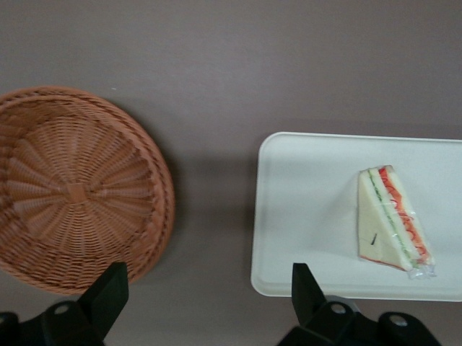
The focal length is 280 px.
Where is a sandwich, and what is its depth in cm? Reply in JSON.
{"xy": [390, 223], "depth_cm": 36.5}
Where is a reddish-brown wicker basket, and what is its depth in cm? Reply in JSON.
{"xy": [73, 188], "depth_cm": 40.7}
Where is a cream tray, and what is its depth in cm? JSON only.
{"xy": [310, 202], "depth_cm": 42.8}
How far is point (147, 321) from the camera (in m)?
0.478
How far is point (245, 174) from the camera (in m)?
0.419
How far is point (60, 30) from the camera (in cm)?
37.3
